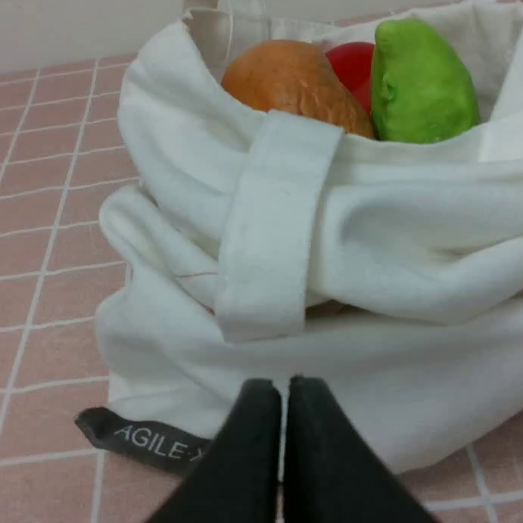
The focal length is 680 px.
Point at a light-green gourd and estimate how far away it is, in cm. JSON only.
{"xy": [422, 88], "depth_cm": 25.2}
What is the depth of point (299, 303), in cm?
18.4
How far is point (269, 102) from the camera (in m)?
0.240
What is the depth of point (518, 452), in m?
0.257
